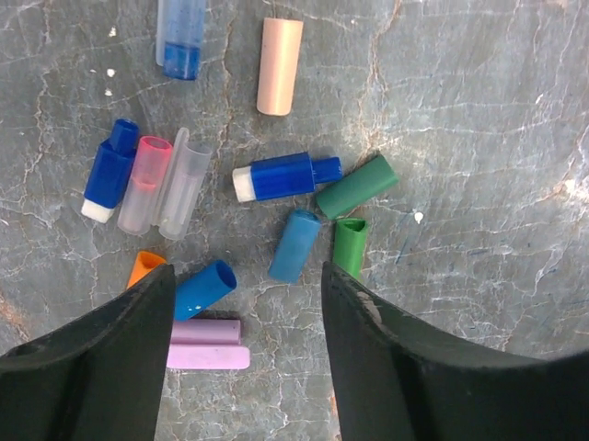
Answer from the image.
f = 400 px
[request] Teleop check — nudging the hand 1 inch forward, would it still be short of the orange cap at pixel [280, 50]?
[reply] Yes
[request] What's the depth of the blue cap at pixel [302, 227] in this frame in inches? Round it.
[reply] About 6 inches
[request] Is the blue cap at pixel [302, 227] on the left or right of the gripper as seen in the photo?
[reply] Right
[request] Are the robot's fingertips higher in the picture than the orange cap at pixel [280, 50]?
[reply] No
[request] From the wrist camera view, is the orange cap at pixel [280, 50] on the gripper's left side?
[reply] No
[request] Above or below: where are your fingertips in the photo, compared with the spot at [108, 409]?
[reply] Above
